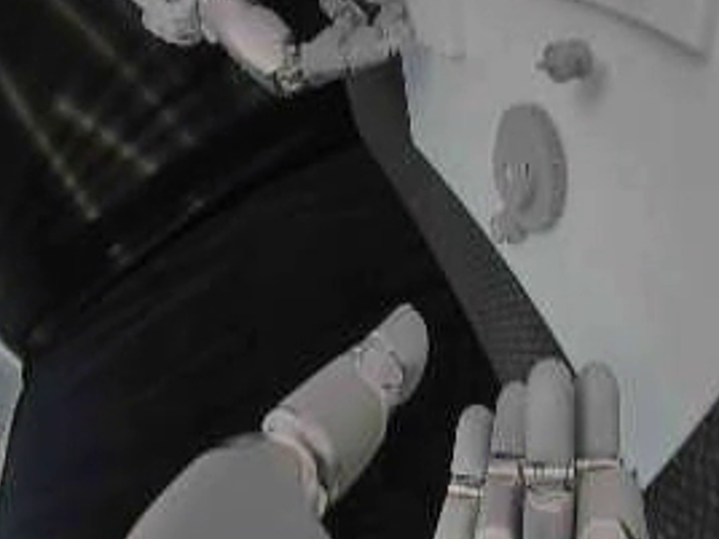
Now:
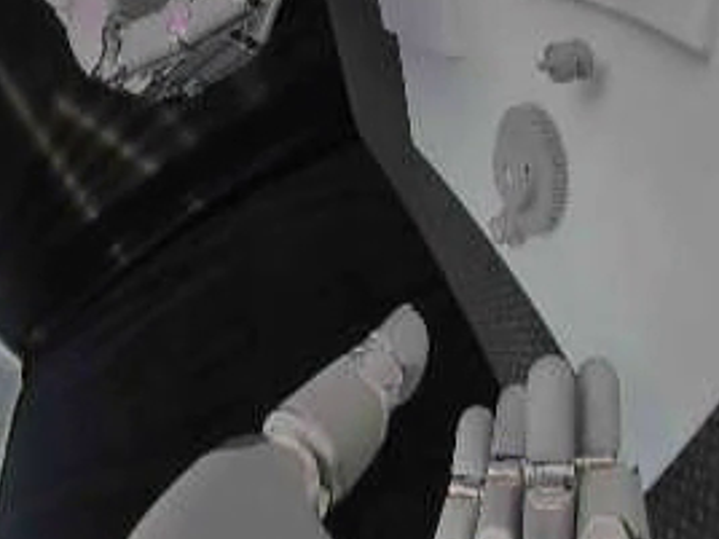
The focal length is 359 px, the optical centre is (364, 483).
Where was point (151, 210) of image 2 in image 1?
[151, 210]
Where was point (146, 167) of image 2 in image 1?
[146, 168]
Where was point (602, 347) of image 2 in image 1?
[601, 344]
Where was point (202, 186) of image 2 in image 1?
[202, 186]
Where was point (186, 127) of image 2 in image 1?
[186, 128]
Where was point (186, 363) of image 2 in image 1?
[186, 363]
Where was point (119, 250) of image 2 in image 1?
[119, 251]
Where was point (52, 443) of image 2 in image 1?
[52, 444]
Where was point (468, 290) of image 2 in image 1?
[467, 290]
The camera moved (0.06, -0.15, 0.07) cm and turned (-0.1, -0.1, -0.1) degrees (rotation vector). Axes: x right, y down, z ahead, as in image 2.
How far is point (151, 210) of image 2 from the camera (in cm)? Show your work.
Match in image 1: (151, 210)
Lens distortion: too large to triangulate
Estimated depth ≈ 111.2 cm
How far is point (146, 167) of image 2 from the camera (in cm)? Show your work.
Match in image 1: (146, 168)
Lens distortion: too large to triangulate
Estimated depth ≈ 96.8 cm
